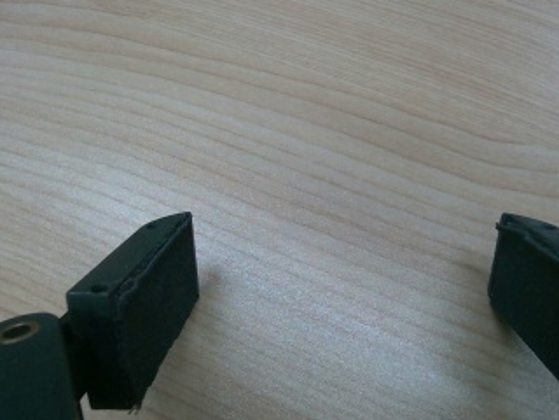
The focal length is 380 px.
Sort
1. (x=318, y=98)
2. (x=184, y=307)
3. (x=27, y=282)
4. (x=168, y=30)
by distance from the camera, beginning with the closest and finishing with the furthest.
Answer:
1. (x=184, y=307)
2. (x=27, y=282)
3. (x=318, y=98)
4. (x=168, y=30)

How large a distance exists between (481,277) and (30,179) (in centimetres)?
13.9

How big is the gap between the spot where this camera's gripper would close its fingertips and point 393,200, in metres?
0.02

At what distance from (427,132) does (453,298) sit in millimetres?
57

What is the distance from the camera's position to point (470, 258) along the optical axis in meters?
0.10

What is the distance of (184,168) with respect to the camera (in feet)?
0.41

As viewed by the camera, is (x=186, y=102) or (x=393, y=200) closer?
(x=393, y=200)

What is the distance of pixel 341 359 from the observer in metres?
0.09

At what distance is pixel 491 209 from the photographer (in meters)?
0.11

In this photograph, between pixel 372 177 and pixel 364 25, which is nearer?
pixel 372 177

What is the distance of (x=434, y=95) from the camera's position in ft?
0.43

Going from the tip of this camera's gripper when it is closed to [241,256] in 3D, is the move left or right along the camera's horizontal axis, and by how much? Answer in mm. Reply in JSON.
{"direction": "left", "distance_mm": 28}

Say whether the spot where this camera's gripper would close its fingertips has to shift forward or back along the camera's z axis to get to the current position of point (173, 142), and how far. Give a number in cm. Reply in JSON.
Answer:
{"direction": "forward", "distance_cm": 1.9}

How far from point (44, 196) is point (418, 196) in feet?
0.38

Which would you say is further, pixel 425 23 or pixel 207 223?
pixel 425 23

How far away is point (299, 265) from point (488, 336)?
5.2cm

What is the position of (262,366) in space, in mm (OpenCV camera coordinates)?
(-4, 39, 95)

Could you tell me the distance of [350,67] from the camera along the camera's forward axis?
0.14 m

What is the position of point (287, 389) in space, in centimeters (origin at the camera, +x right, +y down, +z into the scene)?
(0.2, 4.3, 9.2)

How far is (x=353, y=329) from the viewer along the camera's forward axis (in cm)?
9.7

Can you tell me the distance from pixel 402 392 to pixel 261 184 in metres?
0.07

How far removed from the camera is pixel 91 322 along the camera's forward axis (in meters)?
0.06

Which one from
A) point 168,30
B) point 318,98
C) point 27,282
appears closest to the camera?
point 27,282

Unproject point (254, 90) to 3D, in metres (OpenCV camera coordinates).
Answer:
(-0.009, -0.043, 0.139)

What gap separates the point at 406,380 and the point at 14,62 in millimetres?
177

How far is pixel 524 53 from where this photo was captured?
139mm

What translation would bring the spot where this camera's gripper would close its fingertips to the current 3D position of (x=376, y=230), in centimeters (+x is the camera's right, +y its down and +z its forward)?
(1.0, -0.1, -0.2)
